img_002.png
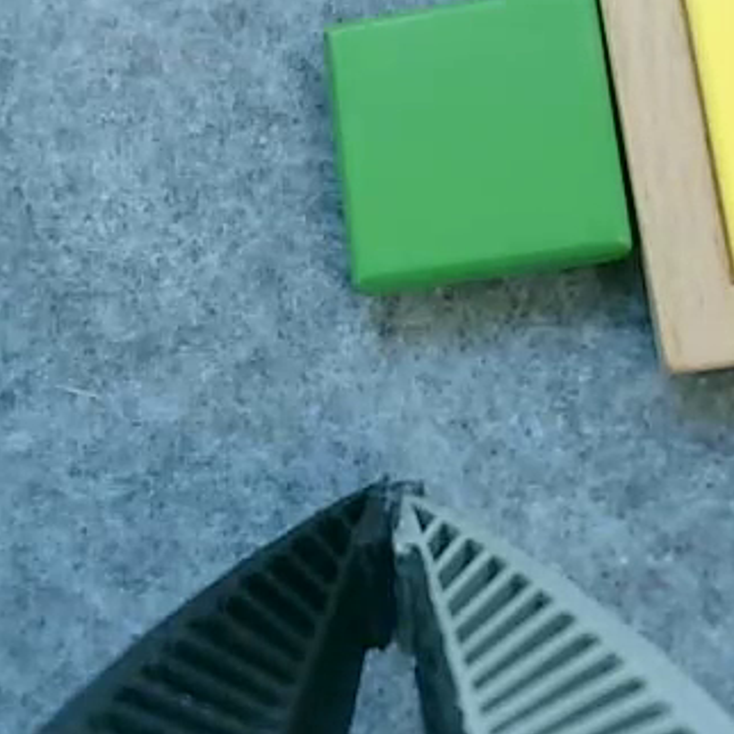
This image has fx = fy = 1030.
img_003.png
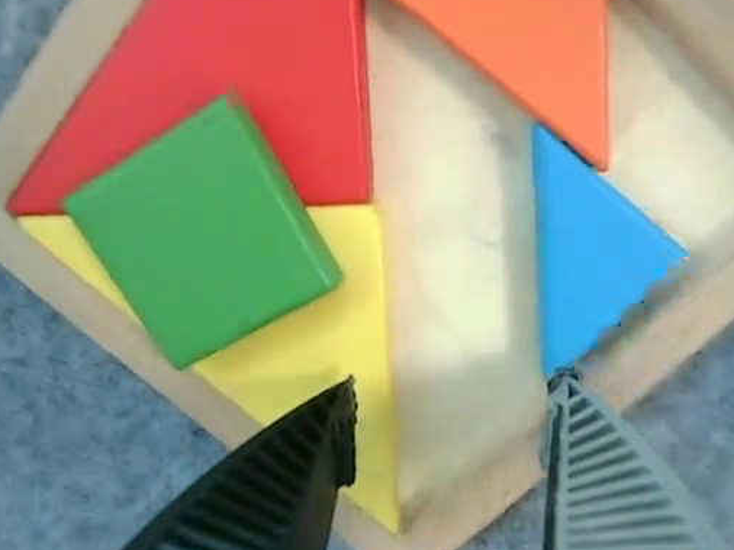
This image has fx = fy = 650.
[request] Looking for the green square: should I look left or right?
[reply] left
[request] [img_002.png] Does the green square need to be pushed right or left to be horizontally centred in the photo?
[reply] left
